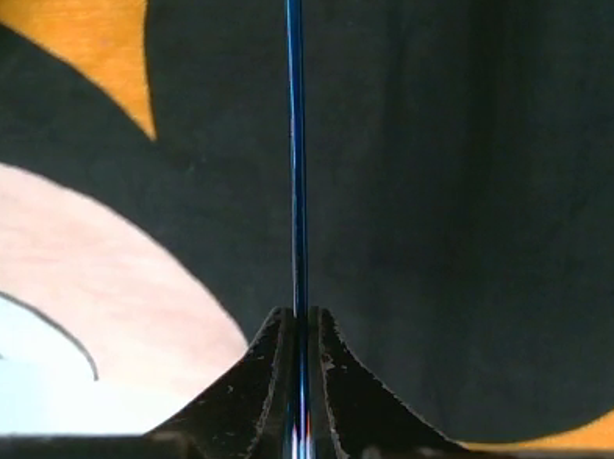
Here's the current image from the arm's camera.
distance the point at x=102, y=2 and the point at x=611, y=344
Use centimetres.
15
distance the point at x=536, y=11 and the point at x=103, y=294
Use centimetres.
16
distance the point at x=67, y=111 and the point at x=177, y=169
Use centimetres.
4
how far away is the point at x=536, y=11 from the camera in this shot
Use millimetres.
117
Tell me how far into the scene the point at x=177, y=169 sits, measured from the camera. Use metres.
0.17
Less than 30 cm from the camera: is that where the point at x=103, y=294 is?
Yes
